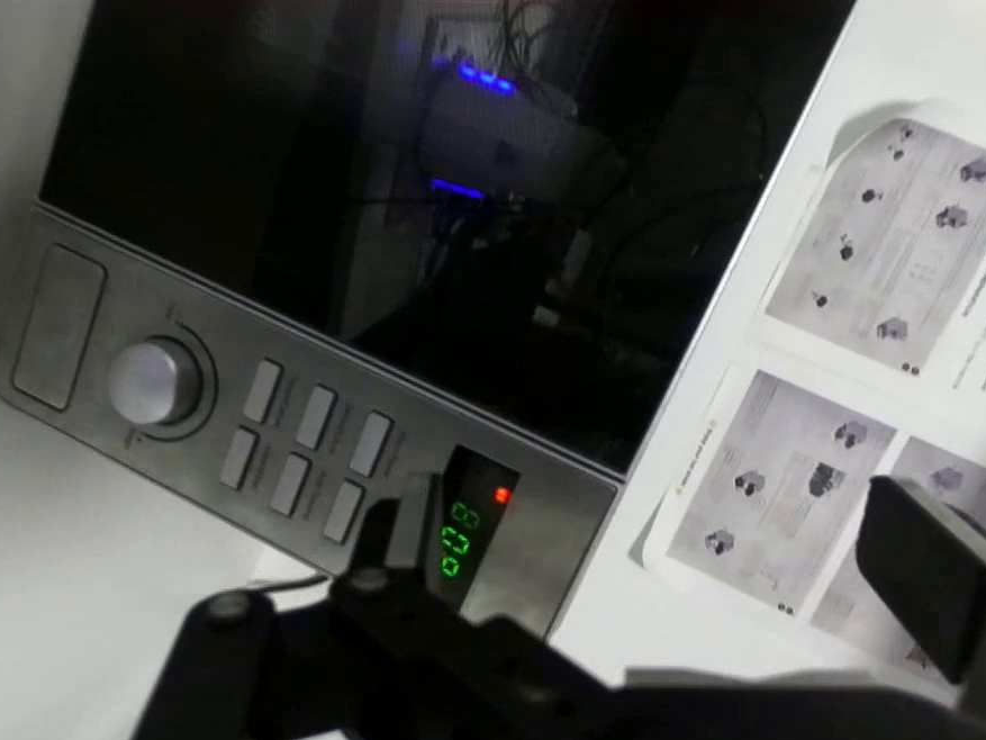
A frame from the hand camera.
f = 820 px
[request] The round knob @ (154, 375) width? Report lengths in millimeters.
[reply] Probably around 33 mm.
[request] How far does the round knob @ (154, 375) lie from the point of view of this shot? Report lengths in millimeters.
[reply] It's 285 mm away.
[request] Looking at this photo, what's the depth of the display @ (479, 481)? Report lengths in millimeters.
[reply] Its depth is about 268 mm.
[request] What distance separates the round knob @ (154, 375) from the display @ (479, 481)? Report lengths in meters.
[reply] That's roughly 0.12 m.
